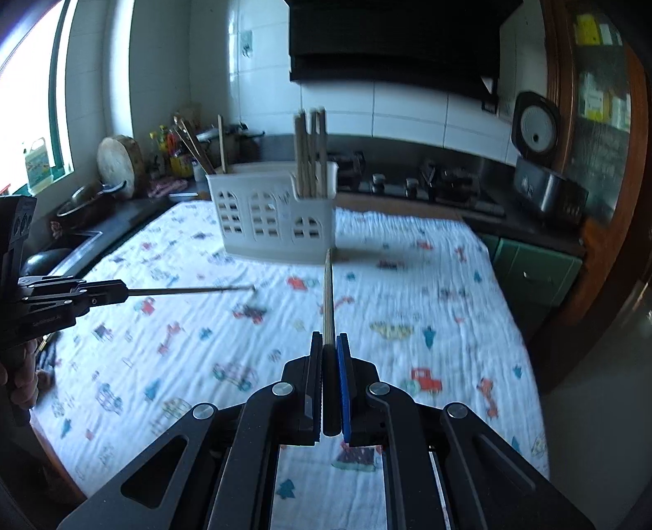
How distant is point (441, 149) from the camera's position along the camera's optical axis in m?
0.976

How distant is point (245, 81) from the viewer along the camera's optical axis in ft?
3.216

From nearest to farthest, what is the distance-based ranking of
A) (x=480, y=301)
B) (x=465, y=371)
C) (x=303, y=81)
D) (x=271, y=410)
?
(x=271, y=410) → (x=465, y=371) → (x=480, y=301) → (x=303, y=81)

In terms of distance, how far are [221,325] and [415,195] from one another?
2.242 feet

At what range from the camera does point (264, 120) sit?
109.5 centimetres

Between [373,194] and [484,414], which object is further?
[373,194]

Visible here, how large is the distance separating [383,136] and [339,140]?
0.201 metres

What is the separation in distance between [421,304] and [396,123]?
0.973 metres

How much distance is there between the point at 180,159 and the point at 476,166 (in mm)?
1306

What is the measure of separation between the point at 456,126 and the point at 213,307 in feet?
3.840

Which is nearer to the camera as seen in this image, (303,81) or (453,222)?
(453,222)

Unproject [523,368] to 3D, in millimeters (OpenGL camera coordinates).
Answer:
(239, -122, -218)

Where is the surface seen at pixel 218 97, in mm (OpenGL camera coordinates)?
(-565, 896, -1043)

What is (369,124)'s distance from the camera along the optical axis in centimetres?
101.5

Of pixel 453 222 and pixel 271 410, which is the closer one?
pixel 271 410

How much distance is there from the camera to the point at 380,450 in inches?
6.70

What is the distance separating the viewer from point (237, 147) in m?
1.081

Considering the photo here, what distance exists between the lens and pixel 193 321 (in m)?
0.291

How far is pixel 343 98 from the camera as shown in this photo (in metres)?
0.969

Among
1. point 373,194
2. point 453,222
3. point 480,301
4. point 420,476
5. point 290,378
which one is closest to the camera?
point 420,476

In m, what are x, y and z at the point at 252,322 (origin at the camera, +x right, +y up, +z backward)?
(-0.089, -0.069, -0.292)

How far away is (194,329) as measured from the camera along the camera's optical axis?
28.0cm

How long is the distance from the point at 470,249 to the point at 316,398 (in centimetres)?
47.6
